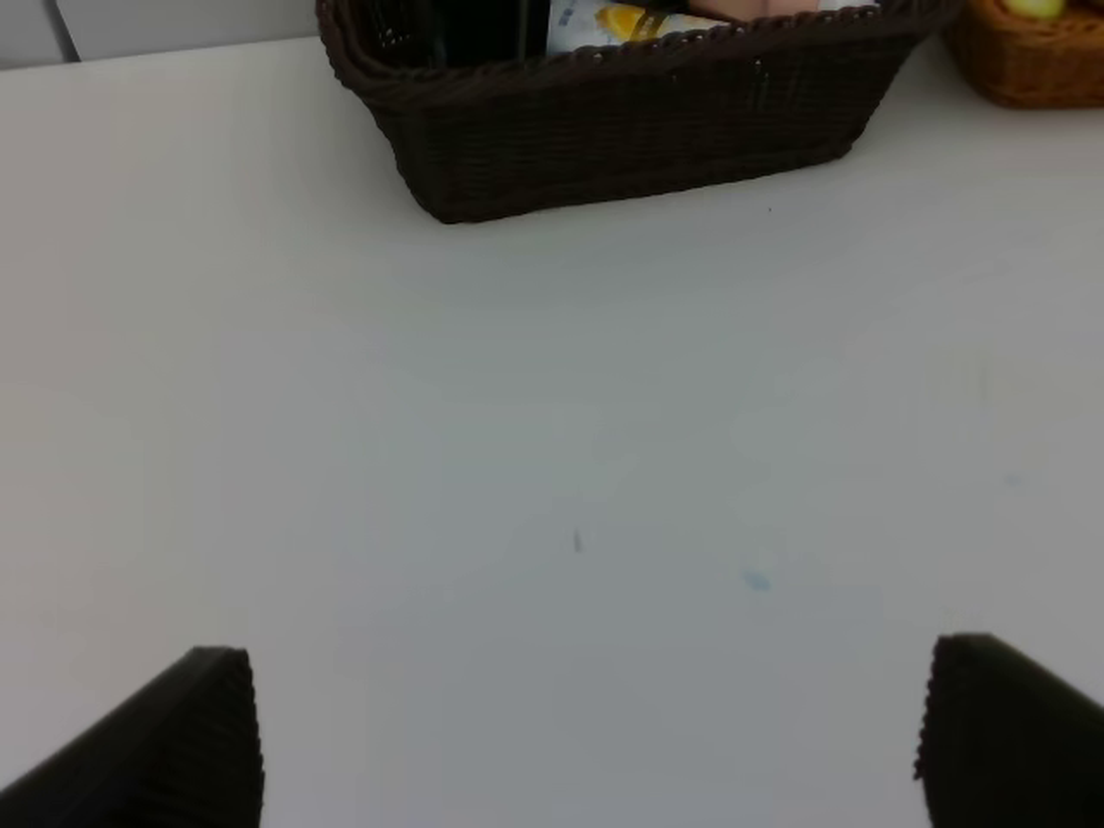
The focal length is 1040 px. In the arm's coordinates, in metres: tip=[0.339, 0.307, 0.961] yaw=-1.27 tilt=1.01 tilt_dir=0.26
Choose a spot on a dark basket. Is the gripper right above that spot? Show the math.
Dark basket: pixel (639, 121)
Spot straight below the gripper: below the picture
Offset right in the picture ≈ 0.050 m
Offset up in the picture ≈ 0.357 m
Picture right, in the arm's axes = (cos(yaw), sin(yaw)) = (cos(-1.27), sin(-1.27)) = (0.296, -0.955)
Picture up, in the arm's axes = (-sin(yaw), cos(yaw)) = (0.955, 0.296)
Move = offset right × picture right + offset up × picture up = 0.050 × (0.296, -0.955) + 0.357 × (0.955, 0.296) = (0.356, 0.058) m
New position = tip + move = (0.339, 0.307) + (0.356, 0.058) = (0.695, 0.365) m
Length of the move = √(0.356² + 0.058²) = 0.361 m
Lined up (within 0.02 m)? 0.361 ≥ 0.02, so no
